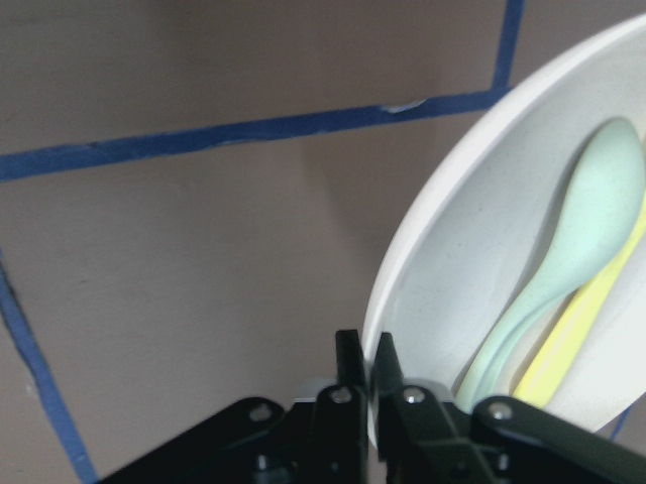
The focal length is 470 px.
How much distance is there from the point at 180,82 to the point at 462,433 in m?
0.159

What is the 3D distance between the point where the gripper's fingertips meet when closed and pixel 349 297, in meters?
0.115

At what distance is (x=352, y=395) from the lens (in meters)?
0.112

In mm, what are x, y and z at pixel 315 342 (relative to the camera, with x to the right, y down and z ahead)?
(-9, 61, 283)

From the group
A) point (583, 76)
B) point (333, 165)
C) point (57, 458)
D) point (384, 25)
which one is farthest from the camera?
point (57, 458)

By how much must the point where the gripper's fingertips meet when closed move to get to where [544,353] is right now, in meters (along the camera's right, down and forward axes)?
(0.070, 0.005, 0.021)

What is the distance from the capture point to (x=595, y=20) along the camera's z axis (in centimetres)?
23.6

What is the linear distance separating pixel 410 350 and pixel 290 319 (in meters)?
0.116

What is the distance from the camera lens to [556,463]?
0.088 metres

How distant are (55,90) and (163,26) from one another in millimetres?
46

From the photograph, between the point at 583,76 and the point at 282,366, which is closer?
the point at 583,76

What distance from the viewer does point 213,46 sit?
18.3 centimetres

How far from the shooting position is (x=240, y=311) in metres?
0.252

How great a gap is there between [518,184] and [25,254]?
195mm

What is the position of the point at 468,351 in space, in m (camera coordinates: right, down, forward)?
(0.051, 0.041, 0.173)

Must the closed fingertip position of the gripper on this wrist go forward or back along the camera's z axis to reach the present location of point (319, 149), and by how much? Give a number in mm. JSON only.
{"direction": "forward", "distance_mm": 61}

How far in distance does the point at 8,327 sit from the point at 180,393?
9.4cm

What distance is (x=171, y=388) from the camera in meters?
0.263

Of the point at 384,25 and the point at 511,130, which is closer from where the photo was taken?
the point at 511,130

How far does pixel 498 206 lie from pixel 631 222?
4.8 centimetres

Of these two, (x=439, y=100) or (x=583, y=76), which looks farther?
(x=439, y=100)

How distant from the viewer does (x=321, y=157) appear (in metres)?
0.222

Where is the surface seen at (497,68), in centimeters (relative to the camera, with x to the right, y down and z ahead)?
(8.1, -8.5, 23.1)

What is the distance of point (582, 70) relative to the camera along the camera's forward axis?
0.122 m

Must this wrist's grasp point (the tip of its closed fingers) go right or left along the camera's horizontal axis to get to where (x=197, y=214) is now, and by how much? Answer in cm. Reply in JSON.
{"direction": "left", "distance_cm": 7.2}

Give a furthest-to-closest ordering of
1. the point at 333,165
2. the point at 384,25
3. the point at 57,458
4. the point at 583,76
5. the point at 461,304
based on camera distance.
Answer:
the point at 57,458, the point at 333,165, the point at 384,25, the point at 461,304, the point at 583,76

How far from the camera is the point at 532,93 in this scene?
0.391 feet
